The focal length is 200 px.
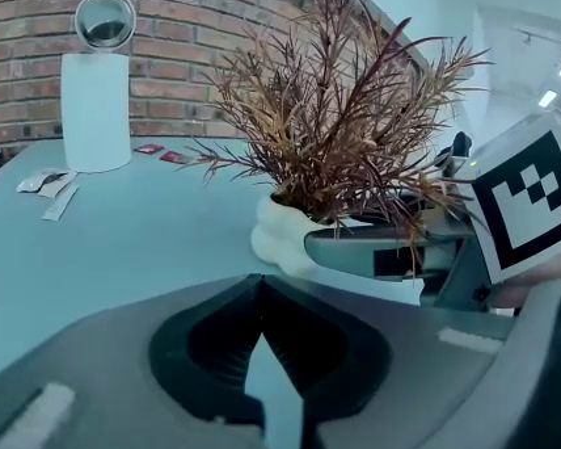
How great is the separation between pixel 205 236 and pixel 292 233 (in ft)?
0.374

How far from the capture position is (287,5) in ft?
1.372

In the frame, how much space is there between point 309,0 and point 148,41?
0.594 meters

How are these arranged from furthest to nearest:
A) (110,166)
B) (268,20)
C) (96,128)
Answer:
(268,20)
(110,166)
(96,128)

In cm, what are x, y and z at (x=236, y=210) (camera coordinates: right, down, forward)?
(-6.6, -2.0, 29.3)

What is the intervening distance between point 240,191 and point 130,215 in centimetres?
18.3

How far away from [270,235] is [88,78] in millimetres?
372

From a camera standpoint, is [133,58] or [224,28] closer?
[133,58]

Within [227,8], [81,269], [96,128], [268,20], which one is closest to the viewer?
[81,269]

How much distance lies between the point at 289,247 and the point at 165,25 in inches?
24.56

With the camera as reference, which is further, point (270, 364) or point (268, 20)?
point (268, 20)

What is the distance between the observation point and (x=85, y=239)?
16.7 centimetres

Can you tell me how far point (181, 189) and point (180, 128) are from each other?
1.119 ft

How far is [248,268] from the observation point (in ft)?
0.705

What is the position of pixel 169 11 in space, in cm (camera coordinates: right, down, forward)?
(-28.2, -54.7, 27.8)

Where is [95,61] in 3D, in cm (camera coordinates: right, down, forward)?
(-28.8, -24.0, 15.9)

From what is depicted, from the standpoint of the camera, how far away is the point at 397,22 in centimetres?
55.4

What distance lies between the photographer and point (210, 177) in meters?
0.327

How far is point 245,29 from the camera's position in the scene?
0.414 meters

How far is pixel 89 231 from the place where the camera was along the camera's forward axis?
0.176 meters

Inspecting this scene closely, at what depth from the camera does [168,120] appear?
0.470 m

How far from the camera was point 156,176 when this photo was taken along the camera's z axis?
1.014ft

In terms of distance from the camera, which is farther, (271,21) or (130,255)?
(271,21)
